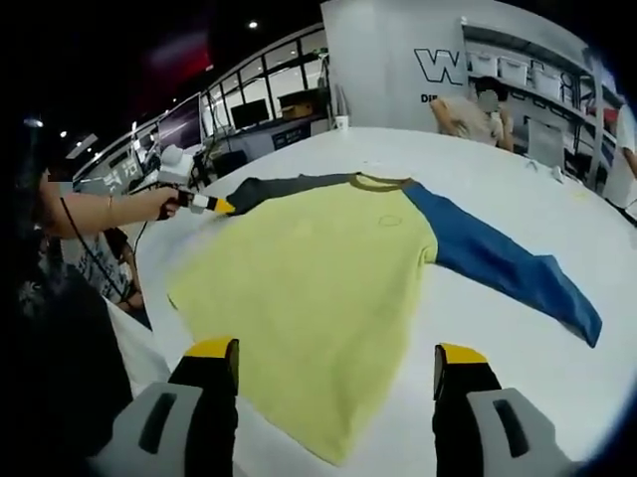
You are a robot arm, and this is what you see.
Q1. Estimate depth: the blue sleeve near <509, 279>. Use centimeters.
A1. 18.5 centimeters

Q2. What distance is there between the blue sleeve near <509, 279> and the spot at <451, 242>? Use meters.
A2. 0.096 meters

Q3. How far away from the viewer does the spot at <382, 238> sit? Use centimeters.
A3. 28.0 centimeters

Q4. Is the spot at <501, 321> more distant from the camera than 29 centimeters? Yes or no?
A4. No

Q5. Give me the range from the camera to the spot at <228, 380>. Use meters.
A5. 0.068 meters

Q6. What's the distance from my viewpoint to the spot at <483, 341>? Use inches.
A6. 5.8 inches

